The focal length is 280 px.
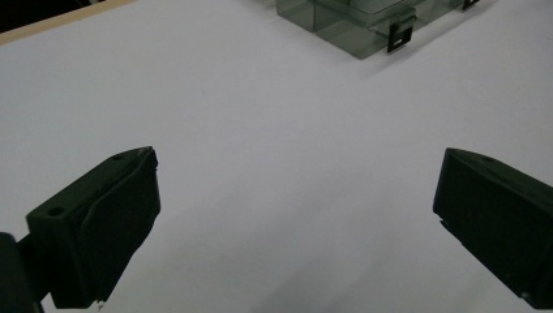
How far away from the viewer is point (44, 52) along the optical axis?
0.962 feet

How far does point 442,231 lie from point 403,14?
0.180 meters

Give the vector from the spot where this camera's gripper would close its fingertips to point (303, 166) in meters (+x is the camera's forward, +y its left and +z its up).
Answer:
(0.071, -0.007, -0.004)

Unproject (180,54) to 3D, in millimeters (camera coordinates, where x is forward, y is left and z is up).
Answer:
(276, 94, 100)

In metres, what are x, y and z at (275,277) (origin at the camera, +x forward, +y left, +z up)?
(0.140, 0.000, -0.060)

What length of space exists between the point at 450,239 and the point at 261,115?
0.143m

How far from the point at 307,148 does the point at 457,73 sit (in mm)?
149

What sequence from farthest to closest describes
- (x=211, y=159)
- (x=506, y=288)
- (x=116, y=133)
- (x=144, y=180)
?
1. (x=116, y=133)
2. (x=211, y=159)
3. (x=506, y=288)
4. (x=144, y=180)

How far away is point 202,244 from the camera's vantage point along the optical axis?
6.02 inches

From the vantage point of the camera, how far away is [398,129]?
0.197 m

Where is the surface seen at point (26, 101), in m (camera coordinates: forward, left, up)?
(0.243, 0.216, 0.048)

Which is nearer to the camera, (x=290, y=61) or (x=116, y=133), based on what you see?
(x=116, y=133)

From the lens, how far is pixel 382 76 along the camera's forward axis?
23.6 centimetres

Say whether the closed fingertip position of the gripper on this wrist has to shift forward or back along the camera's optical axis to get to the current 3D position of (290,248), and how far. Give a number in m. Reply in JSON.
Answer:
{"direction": "forward", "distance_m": 0.037}

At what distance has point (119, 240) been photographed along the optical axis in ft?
0.236

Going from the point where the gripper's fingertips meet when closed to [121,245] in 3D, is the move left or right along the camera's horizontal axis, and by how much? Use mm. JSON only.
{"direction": "left", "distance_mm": 50}

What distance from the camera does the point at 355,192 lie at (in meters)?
0.168

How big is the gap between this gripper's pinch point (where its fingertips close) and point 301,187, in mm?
63

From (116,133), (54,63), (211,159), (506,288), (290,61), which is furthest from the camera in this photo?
(54,63)

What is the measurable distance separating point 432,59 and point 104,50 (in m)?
0.317

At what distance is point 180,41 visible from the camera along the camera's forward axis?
0.961ft

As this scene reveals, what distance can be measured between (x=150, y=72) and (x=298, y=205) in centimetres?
19.1

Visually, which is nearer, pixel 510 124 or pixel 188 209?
pixel 188 209

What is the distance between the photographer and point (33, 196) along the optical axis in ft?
0.586

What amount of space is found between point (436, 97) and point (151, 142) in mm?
216

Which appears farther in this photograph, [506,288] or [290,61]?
[290,61]

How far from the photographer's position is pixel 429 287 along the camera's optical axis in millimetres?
133
